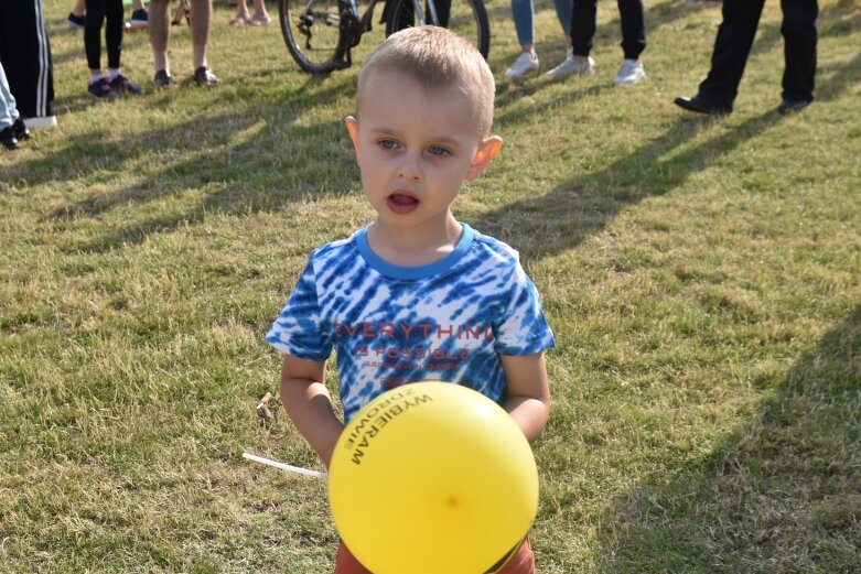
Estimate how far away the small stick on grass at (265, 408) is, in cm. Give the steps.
Edges: (267, 392), (269, 421)
True span ~ 10.8 cm
Span in the image = sqrt((269 - 267)**2 + (421 - 392)**2) = 29 px
Focal length ~ 950 px
Distance from the camera = focal length * true span / span in the image = 950 * 10.8 / 29 = 353.8 cm
